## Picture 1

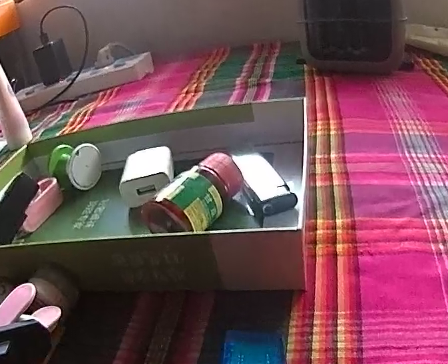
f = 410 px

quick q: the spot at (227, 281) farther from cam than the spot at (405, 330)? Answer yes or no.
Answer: yes
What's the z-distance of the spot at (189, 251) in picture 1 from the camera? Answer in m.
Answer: 0.174 m
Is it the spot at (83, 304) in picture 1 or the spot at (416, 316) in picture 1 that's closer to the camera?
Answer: the spot at (416, 316) in picture 1
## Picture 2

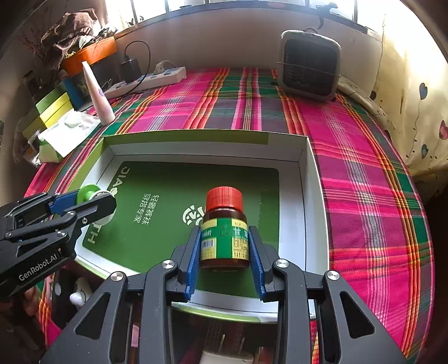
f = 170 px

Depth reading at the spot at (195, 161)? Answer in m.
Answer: 0.179 m
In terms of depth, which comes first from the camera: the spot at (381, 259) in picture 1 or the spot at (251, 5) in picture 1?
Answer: the spot at (381, 259) in picture 1
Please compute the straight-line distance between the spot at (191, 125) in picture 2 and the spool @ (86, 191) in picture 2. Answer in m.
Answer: 0.160 m
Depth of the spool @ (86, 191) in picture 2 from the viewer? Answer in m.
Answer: 0.127 m
